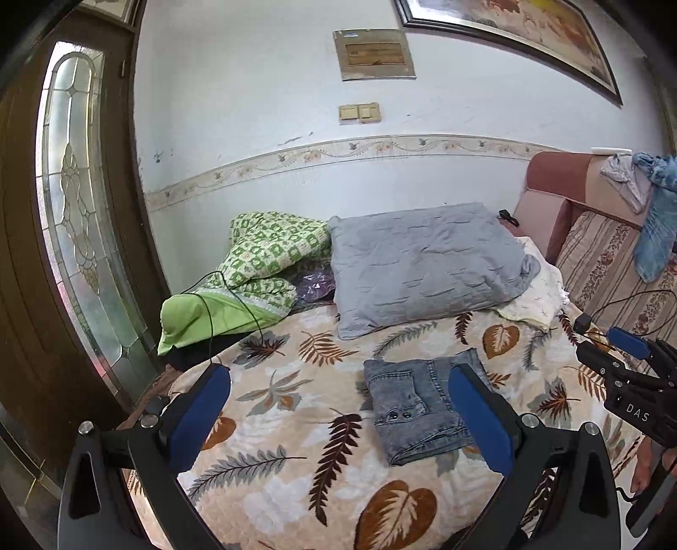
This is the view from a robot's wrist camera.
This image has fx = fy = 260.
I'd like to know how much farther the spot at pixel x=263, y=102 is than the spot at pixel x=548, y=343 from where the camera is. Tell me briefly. Just about 0.352m.
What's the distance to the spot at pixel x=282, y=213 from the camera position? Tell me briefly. Approximately 0.987m.
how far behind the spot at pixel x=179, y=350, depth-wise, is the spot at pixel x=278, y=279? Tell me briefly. The spot at pixel x=278, y=279 is 0.176m farther back.
